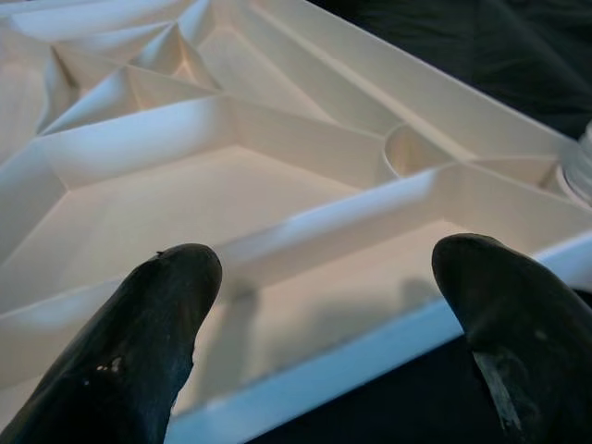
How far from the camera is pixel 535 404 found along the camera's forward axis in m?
0.064

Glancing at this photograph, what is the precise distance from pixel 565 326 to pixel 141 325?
0.070 m

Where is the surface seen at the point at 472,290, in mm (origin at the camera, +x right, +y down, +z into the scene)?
(38, 16, 82)

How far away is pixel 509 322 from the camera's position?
0.069 meters

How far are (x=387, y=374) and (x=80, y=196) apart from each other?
0.574 ft

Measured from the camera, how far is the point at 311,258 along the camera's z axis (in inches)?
6.30

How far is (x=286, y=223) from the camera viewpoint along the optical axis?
149 mm

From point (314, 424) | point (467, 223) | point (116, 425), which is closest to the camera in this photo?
point (116, 425)

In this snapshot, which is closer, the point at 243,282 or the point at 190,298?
the point at 190,298

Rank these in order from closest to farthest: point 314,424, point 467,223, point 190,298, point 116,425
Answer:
1. point 116,425
2. point 190,298
3. point 314,424
4. point 467,223

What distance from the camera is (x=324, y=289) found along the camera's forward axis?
0.156m

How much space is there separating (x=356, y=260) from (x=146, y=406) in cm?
11.3

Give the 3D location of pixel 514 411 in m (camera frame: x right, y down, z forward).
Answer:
(0.040, 0.035, 0.068)

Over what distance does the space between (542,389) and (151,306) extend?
6.9 cm

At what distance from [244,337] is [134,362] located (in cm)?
8.7

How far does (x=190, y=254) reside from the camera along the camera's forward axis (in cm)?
9.0

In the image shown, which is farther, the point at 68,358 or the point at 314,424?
the point at 314,424

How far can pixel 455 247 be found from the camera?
0.307 ft

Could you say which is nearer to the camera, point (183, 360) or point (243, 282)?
point (183, 360)

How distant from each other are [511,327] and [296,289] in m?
0.097

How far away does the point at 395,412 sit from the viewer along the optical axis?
119 mm

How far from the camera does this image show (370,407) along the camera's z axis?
12.2 centimetres

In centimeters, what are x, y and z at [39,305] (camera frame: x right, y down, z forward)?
(-8.7, 3.0, 12.6)
